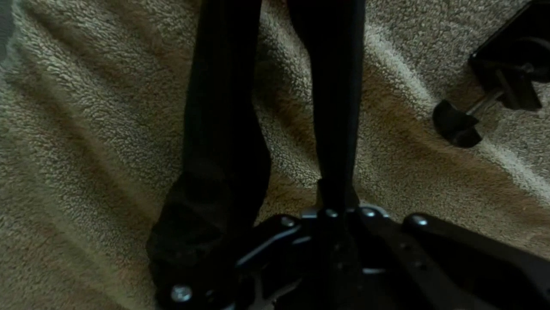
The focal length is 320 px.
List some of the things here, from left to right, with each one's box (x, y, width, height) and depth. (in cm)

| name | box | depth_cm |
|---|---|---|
| beige towel | [0, 0, 550, 310] | 20.6 |
| black clamp | [432, 0, 118, 148] | 23.5 |

